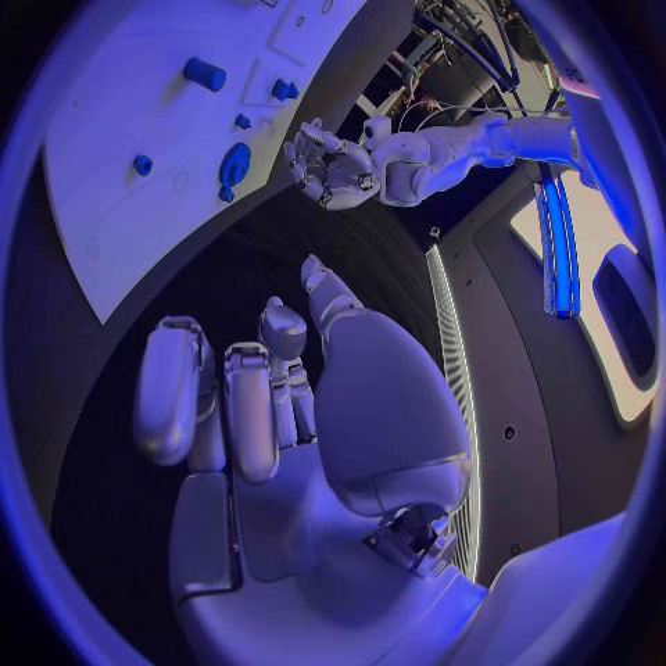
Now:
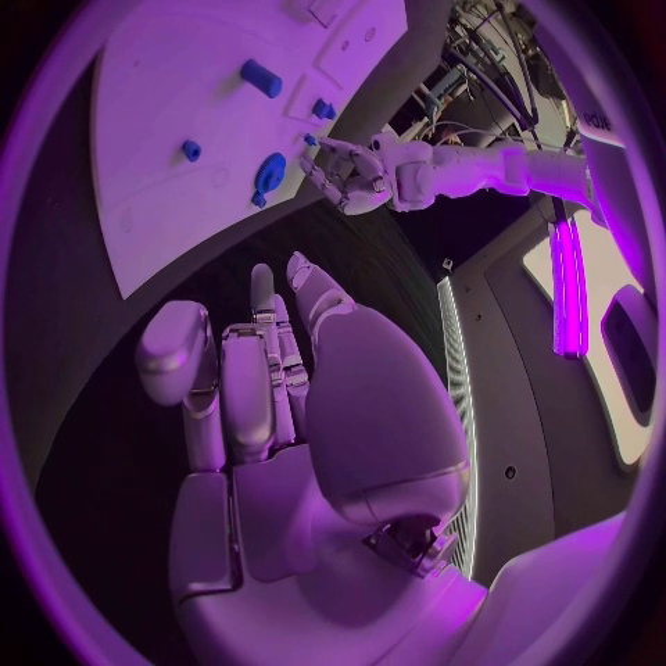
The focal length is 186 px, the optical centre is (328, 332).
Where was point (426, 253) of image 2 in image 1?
[412, 223]
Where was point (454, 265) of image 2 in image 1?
[441, 233]
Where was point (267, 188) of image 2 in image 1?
[233, 181]
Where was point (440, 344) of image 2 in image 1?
[432, 313]
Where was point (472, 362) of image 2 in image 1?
[465, 328]
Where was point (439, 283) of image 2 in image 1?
[427, 252]
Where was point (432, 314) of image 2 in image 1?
[422, 283]
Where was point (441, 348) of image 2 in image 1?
[434, 317]
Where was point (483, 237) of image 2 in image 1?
[469, 202]
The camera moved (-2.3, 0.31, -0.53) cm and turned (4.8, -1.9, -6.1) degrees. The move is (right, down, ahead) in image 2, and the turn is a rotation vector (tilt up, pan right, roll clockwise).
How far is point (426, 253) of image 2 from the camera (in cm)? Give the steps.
Same point in image 1: (412, 223)
Lens distortion: too large to triangulate
Depth ≈ 274.2 cm
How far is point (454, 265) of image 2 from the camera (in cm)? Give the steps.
Same point in image 1: (441, 233)
Lens distortion: too large to triangulate
Depth ≈ 272.4 cm
